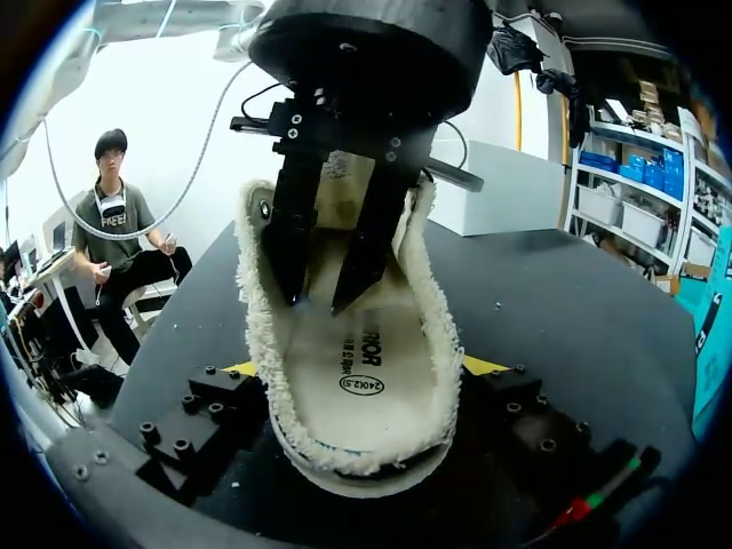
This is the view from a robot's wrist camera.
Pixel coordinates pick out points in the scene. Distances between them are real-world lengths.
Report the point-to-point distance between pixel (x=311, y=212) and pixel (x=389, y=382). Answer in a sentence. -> The vector from pixel (x=311, y=212) to pixel (x=389, y=382) has a length of 9.5 cm.
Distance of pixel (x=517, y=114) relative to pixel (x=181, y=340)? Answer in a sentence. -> Taking depth into account, pixel (x=181, y=340) and pixel (x=517, y=114) are 167.9 cm apart.
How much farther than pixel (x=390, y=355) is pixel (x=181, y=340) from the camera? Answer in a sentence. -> From the camera, pixel (x=181, y=340) is more distant than pixel (x=390, y=355) by 2.7 cm.
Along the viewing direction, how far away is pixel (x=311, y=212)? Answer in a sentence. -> Looking through the camera, pixel (x=311, y=212) is about 12.7 cm away.
